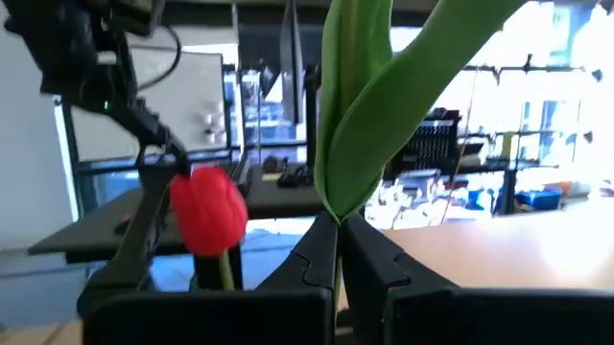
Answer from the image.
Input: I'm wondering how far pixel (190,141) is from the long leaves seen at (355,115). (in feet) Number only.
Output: 10.4
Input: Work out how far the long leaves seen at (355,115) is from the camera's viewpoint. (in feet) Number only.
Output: 0.3
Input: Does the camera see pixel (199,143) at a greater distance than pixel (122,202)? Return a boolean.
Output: true
